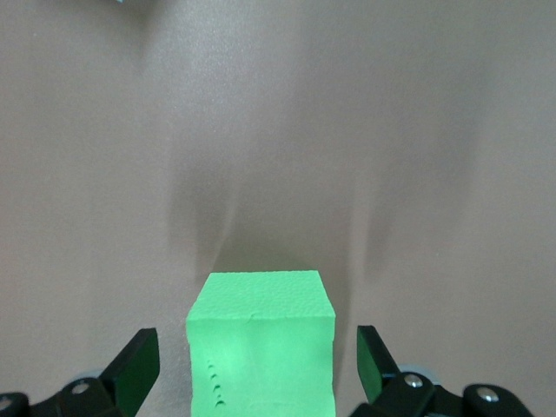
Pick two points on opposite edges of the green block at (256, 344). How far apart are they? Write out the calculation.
Real size: about 5.6 cm
Endpoints: (189, 344), (332, 344)
Size in the image = 332 - 189 = 143 px
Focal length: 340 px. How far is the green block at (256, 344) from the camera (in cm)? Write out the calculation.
Distance = focal length * real size / size in the image = 340 * 5.6 / 143 = 13.3 cm
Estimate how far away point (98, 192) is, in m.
0.182
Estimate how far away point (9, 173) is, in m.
0.181
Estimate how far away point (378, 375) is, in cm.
11.5
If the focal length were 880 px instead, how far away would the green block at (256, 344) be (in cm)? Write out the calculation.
Distance = focal length * real size / size in the image = 880 * 5.6 / 143 = 34.5 cm
